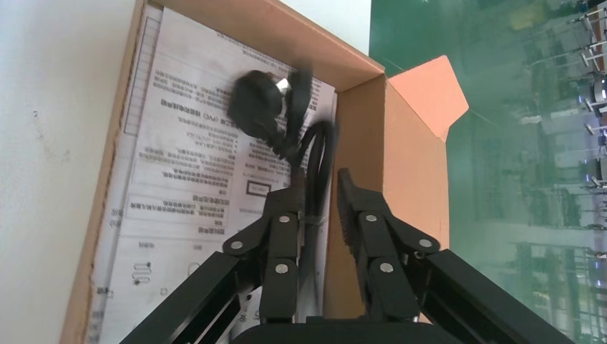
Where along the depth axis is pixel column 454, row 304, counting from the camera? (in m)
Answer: Roughly 0.08 m
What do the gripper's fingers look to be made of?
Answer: They look like black plastic parts held together with metal screws.
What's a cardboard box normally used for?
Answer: It's normally used for packing, storing or shipping things.
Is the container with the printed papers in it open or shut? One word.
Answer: Open
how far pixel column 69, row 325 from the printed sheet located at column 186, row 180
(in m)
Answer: Roughly 0.08 m
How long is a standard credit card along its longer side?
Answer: A standard credit card is about 85.6 mm long.
